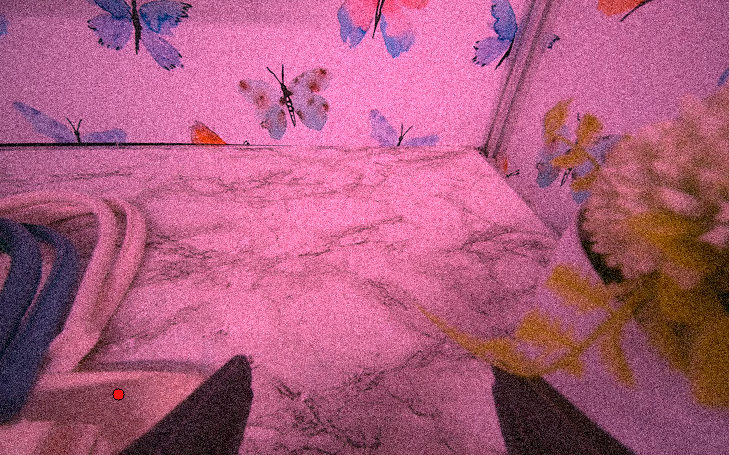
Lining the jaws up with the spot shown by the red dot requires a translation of fourteen centimetres left and six centimetres down.
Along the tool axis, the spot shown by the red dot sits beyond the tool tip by three centimetres.
